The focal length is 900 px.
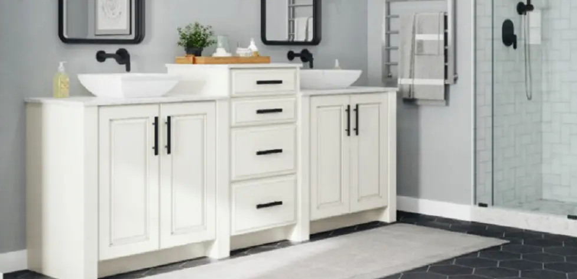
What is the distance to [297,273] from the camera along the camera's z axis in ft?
14.5

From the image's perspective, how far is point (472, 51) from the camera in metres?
5.80

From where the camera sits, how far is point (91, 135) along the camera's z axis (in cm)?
413

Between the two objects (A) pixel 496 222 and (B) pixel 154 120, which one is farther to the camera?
(A) pixel 496 222

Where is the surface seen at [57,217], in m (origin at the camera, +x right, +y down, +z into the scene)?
(-1.09, 0.37, 4.28)

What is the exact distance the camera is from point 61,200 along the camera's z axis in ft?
13.9

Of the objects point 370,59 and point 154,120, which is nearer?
point 154,120

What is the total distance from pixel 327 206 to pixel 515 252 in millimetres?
1117

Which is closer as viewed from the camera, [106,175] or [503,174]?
[106,175]

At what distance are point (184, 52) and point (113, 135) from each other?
1.07 meters

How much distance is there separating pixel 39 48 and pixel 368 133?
2.06m

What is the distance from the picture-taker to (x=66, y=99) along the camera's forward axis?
4294mm

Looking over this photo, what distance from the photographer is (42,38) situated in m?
4.51

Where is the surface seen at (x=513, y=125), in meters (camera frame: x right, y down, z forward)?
(1.41, -0.09, 5.65)

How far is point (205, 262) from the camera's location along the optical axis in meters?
4.70

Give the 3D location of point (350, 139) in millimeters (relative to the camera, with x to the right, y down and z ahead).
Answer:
(376, -2, 5444)

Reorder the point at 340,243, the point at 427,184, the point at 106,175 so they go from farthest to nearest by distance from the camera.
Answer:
the point at 427,184 > the point at 340,243 > the point at 106,175

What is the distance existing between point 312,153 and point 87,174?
152 centimetres

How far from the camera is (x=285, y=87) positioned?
199 inches

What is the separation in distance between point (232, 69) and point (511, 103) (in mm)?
1906

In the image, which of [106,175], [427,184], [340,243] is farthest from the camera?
[427,184]

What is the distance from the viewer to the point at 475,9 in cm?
576

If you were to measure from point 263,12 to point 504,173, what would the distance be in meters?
1.82
